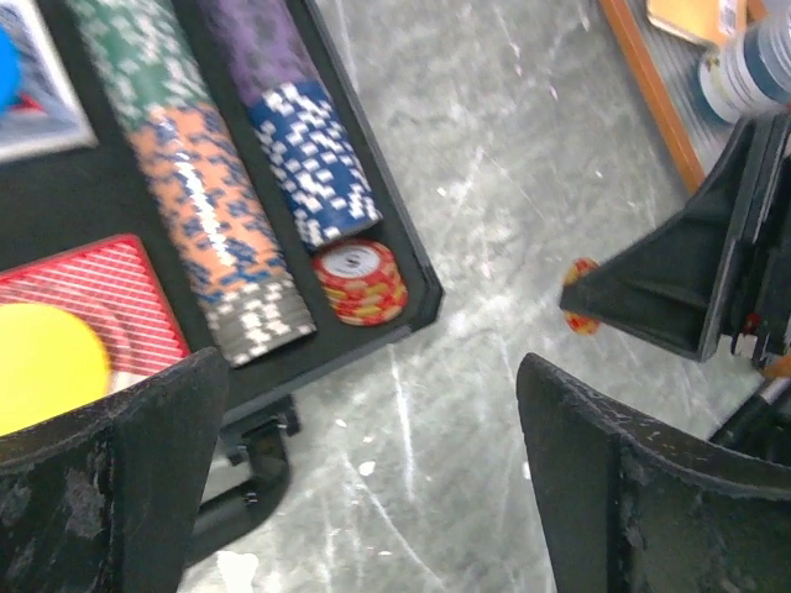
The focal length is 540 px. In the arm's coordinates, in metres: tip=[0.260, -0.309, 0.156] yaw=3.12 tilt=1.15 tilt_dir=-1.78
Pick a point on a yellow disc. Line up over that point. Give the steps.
Yellow disc: at (24, 370)
Going straight down, the gripper lands at: (296, 381)
Offset right in the picture ≈ -0.095 m
Offset up in the picture ≈ -0.002 m
Picture right, in the arm's axes = (cos(yaw), sin(yaw)) = (cos(3.12), sin(3.12)) = (-1.000, 0.022)
Picture up, in the arm's axes = (-sin(yaw), cos(yaw)) = (-0.022, -1.000)
Move = offset right × picture right + offset up × picture up = -0.095 × (-1.000, 0.022) + (-0.002) × (-0.022, -1.000) = (0.095, 0.000) m
Goal = tip + move = (0.260, -0.309) + (0.095, 0.000) = (0.355, -0.309) m
Distance to move = √(0.095² + 0.000²) = 0.095 m
Already lined up (within 0.02 m)? 0.095 ≥ 0.02, so no
